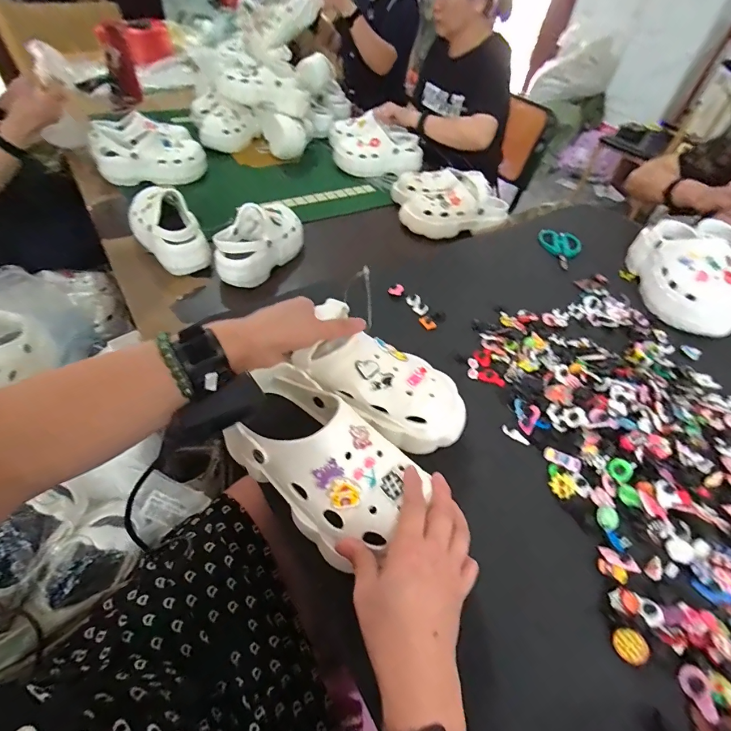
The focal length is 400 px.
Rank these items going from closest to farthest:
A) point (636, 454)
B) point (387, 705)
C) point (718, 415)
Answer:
point (387, 705), point (636, 454), point (718, 415)

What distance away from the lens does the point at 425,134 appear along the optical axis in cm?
115.1

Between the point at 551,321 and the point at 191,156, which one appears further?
the point at 191,156

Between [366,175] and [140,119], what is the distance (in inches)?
23.24

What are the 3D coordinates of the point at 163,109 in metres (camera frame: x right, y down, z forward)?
(-0.678, -0.860, 1.345)

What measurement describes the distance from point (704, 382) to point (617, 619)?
409mm

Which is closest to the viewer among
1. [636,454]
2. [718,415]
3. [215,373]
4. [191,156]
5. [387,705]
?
[387,705]

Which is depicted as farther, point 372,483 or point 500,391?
point 500,391

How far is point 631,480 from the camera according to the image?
473 millimetres

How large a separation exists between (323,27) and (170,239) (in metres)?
1.423

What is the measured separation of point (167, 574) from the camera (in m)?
0.510

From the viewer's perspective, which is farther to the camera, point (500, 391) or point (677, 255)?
point (677, 255)

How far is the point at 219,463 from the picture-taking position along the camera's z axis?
76.5cm

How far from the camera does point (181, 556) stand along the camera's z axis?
0.525 meters

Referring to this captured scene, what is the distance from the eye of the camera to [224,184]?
1099mm

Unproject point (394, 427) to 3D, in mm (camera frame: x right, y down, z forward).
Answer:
(32, 70, 453)

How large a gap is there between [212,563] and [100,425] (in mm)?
302

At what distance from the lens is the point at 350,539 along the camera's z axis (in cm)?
36.2

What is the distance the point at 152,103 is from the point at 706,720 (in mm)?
1803

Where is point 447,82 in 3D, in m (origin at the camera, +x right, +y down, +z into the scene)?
(0.267, -0.922, 1.305)

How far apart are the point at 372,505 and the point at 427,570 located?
0.262 ft

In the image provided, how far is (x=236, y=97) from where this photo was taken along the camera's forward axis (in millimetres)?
1130

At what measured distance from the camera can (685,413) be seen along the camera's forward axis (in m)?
0.544
